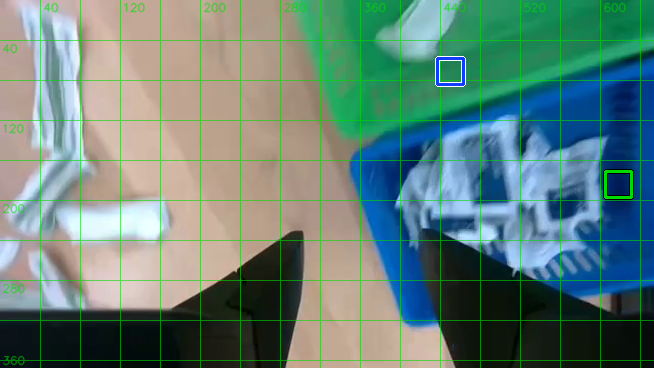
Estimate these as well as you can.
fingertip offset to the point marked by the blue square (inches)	right by 2.0, up by 2.0, forward by 3.1
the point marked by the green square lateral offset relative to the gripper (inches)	right by 6.3
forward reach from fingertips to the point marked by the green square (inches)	3.4
